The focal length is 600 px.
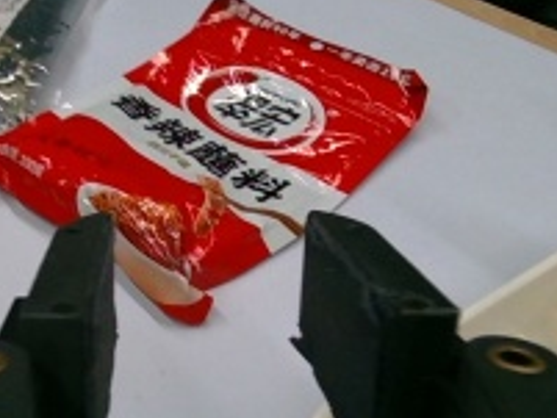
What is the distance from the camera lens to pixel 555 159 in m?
0.352

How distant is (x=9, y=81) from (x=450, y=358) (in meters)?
0.310

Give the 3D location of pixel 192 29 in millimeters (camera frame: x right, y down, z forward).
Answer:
(-61, -127, 422)

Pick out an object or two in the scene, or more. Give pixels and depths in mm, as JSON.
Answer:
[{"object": "red seasoning sachet", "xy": [223, 137], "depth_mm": 328}]

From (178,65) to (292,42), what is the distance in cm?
7.1

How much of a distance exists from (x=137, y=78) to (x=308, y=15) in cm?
15.4

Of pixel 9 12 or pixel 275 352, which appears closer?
pixel 275 352

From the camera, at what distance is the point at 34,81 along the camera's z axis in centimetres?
32.7

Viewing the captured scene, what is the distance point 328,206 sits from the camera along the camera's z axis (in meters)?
0.298

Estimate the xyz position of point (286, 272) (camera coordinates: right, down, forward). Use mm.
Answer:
(3, 28, 265)

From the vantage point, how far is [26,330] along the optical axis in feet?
0.222

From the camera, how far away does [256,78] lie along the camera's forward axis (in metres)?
0.367

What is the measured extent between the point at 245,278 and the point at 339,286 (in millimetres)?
173

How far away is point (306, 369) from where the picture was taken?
231 millimetres

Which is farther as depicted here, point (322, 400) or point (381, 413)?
point (322, 400)

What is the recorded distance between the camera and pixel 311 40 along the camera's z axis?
387 millimetres

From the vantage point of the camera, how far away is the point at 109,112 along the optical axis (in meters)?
0.310

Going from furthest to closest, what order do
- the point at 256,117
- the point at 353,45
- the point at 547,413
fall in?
the point at 353,45 > the point at 256,117 > the point at 547,413
